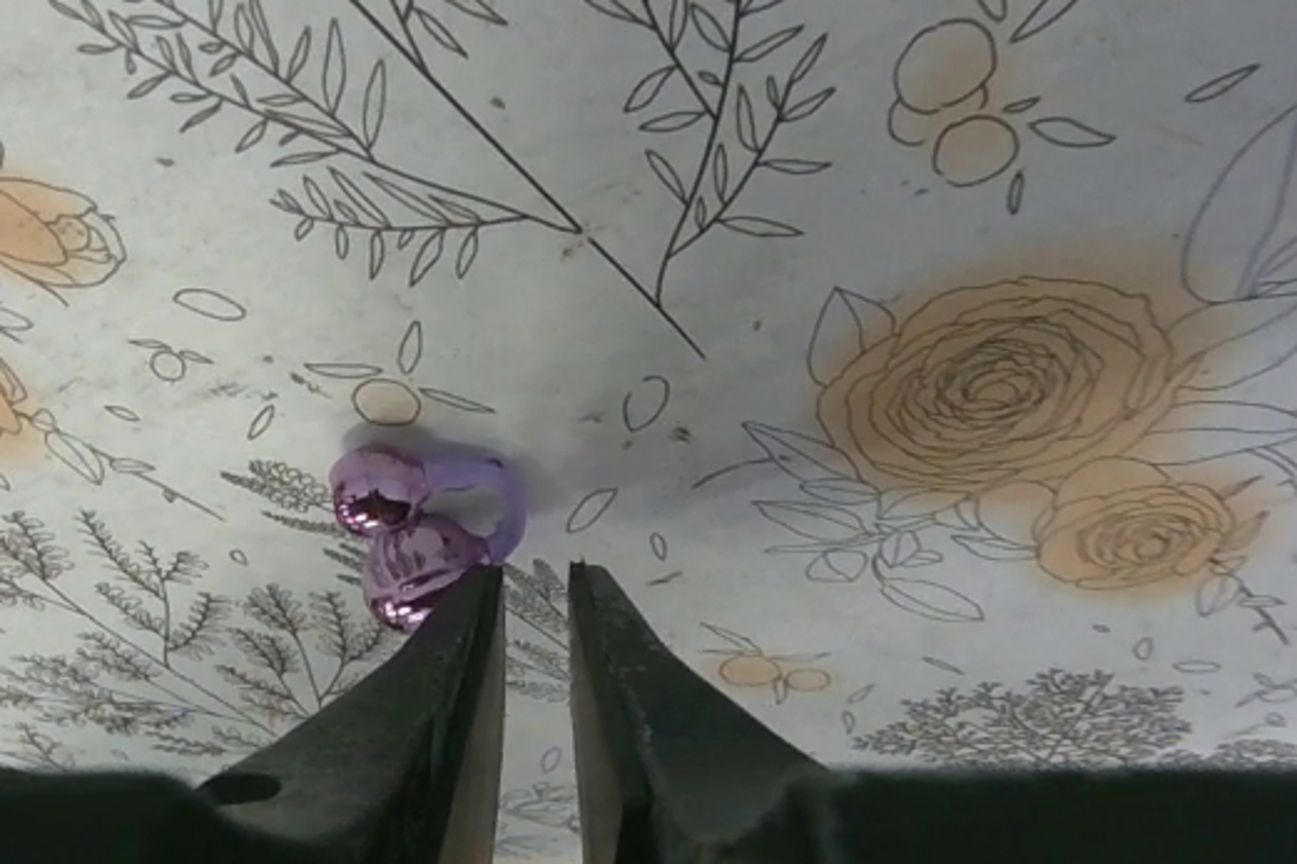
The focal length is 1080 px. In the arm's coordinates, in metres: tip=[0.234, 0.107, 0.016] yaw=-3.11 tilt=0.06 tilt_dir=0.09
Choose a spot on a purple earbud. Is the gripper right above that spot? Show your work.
Purple earbud: pixel (424, 549)
Where the gripper would land: (540, 508)
Gap right in the picture ≈ -0.016 m
Gap up in the picture ≈ 0.000 m
Picture right, in the arm's axes = (cos(yaw), sin(yaw)) = (cos(-3.11), sin(-3.11)) = (-1.000, -0.032)
Picture up, in the arm's axes = (-sin(yaw), cos(yaw)) = (0.032, -1.000)
Move = gap right × picture right + gap up × picture up = -0.016 × (-1.000, -0.032) + 0.000 × (0.032, -1.000) = (0.016, 0.001) m
Target = tip + move = (0.234, 0.107) + (0.016, 0.001) = (0.250, 0.108) m
Length of the move = √(0.016² + 0.001²) = 0.016 m
Lined up (within 0.02 m)? 0.016 < 0.02, so yes
